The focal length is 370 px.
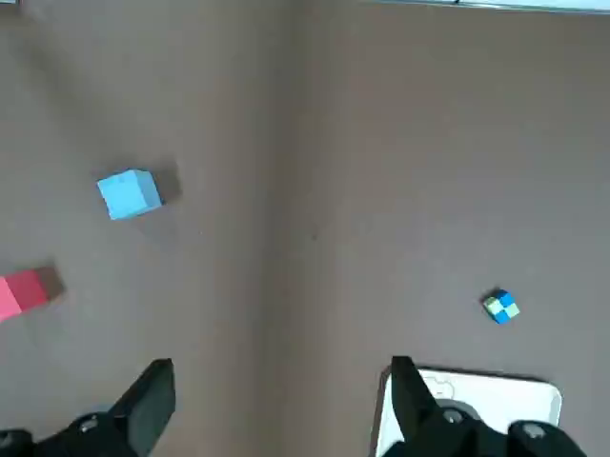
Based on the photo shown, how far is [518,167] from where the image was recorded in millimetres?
612

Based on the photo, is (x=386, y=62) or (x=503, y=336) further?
(x=503, y=336)

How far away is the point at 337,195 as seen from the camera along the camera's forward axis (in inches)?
24.11

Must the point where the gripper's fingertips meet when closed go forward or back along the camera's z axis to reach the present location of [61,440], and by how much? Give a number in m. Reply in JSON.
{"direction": "back", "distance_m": 0.063}

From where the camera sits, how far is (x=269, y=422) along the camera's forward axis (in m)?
0.642

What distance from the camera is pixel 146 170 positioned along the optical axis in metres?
0.606

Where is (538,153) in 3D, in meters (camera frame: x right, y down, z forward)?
(0.386, -0.128, 0.611)

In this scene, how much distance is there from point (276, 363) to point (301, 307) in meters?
0.108

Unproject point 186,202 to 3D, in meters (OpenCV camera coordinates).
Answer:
(-0.199, -0.046, 0.611)

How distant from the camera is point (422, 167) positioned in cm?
61.0

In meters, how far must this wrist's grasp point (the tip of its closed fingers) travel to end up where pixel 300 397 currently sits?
0.538

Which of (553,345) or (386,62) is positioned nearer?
(386,62)

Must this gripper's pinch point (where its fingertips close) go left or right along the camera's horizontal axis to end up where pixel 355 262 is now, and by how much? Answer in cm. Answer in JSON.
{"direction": "right", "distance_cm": 9.0}

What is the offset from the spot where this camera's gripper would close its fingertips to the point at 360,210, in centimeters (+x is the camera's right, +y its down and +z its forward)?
(9.9, -8.7, 45.9)

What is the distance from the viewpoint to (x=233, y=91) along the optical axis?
59.7 cm

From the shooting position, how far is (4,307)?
0.555 m

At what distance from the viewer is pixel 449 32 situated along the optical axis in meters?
0.594

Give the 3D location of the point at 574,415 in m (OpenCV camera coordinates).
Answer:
(0.473, 0.328, 0.648)

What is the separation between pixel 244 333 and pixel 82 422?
54.8cm

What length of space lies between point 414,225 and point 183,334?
433 millimetres

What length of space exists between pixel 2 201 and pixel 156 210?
0.257m

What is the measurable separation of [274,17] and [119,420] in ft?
2.051

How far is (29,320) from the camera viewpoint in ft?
2.045

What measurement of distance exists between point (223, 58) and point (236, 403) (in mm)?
581
